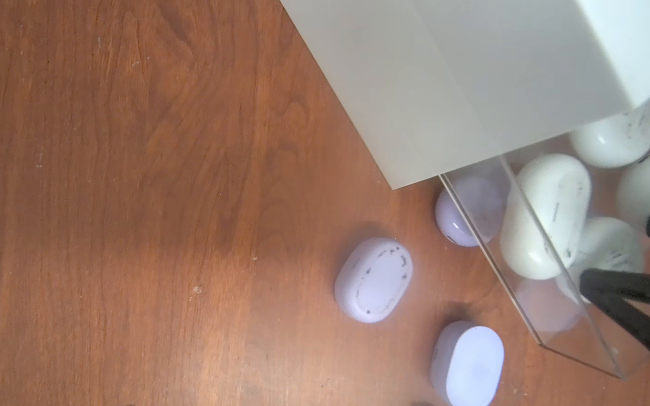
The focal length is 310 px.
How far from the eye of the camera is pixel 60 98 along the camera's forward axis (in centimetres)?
18.7

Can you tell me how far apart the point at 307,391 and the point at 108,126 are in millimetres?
225

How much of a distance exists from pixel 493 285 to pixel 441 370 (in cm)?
8.0

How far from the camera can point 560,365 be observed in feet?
0.912

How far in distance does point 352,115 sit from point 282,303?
0.139 meters

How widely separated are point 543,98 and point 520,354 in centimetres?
22.1

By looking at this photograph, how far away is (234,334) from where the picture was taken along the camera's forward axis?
206mm

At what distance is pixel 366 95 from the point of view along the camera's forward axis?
0.703 feet

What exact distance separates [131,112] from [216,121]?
0.188 ft

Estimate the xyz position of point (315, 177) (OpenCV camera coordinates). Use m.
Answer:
(-0.009, -0.017, 0.233)

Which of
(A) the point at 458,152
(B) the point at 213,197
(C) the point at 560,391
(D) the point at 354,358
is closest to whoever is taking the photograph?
(A) the point at 458,152

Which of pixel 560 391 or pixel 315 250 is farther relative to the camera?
pixel 560 391

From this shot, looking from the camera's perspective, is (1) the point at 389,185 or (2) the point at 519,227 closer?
(2) the point at 519,227

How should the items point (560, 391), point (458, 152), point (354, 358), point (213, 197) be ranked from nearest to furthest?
point (458, 152) → point (213, 197) → point (354, 358) → point (560, 391)

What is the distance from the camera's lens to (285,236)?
222 millimetres

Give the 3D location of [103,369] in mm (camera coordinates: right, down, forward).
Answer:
(-150, 105, 178)

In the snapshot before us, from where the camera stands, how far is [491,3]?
126 mm

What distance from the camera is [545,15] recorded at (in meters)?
0.115

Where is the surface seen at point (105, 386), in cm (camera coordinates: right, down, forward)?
(-14.9, 11.6, 17.7)

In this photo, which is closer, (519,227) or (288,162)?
(519,227)

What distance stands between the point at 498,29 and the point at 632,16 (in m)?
0.033

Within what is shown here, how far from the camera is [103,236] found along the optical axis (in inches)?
7.33

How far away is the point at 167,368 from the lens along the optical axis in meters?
0.190
